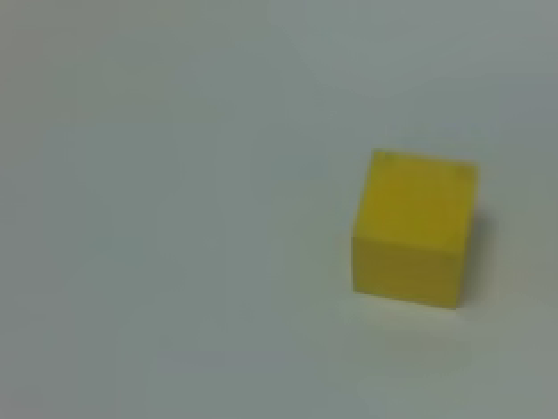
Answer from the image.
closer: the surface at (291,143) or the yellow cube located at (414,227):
The yellow cube located at (414,227).
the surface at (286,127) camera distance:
18 inches.
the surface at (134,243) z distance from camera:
17 inches.
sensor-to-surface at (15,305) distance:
16 inches.
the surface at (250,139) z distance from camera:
18 inches.
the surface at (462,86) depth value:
19 inches.
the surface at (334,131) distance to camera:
18 inches.
